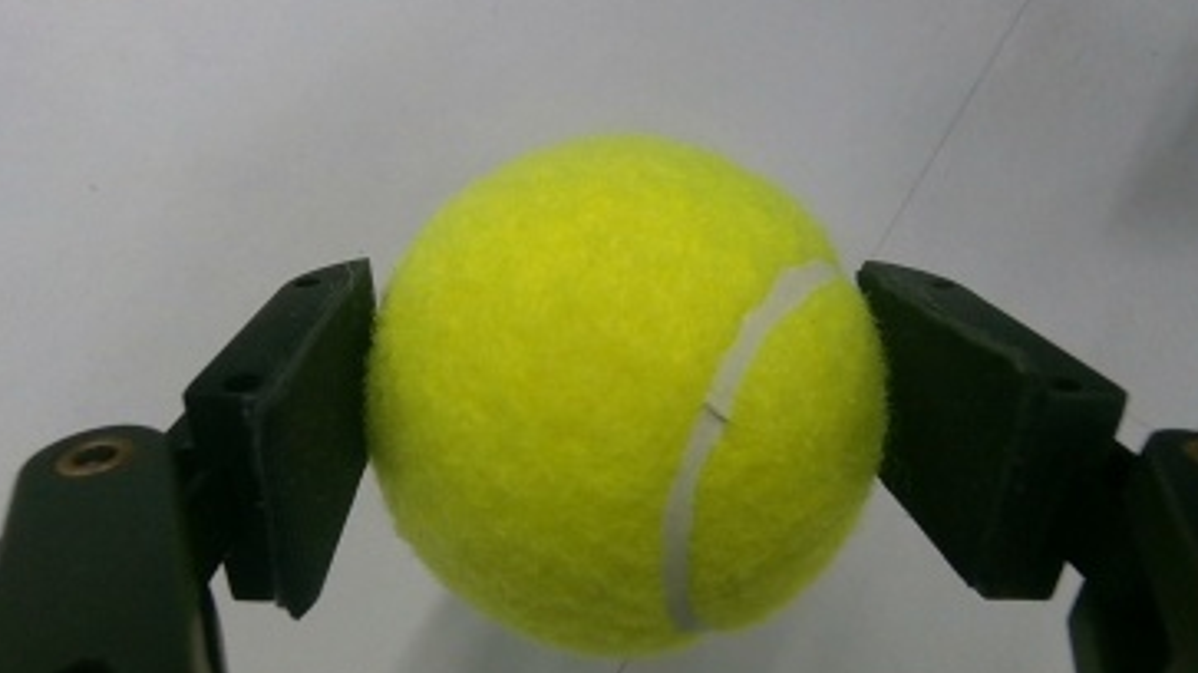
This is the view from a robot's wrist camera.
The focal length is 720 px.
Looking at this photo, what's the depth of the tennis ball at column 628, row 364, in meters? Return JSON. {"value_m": 0.077}
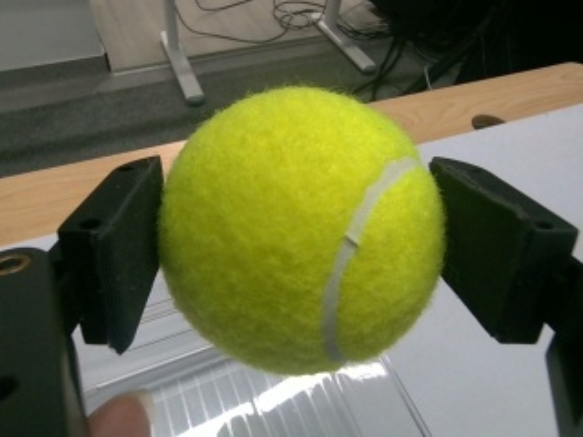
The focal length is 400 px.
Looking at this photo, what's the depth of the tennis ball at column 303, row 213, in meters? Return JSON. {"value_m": 0.077}
